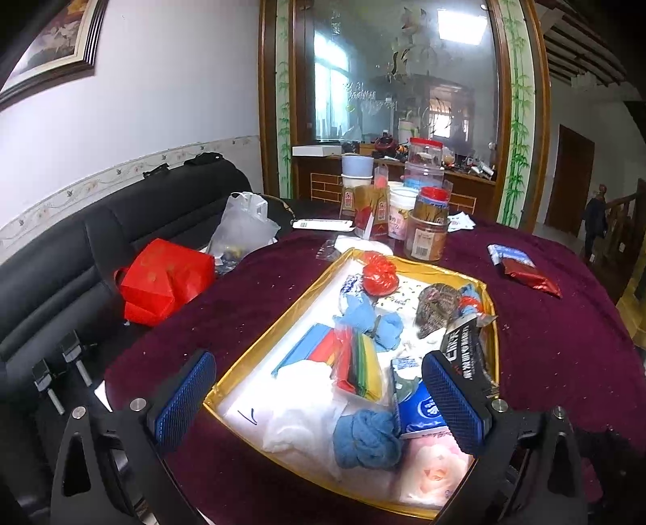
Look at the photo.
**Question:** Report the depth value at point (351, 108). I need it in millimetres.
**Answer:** 1303 millimetres.

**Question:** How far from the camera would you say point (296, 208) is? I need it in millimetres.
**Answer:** 1360 millimetres.

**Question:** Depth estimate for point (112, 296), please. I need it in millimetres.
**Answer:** 699 millimetres.

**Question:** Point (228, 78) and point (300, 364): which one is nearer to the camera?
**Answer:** Point (300, 364).

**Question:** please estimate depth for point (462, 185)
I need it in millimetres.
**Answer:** 1066 millimetres.

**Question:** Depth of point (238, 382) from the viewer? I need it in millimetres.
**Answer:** 214 millimetres.

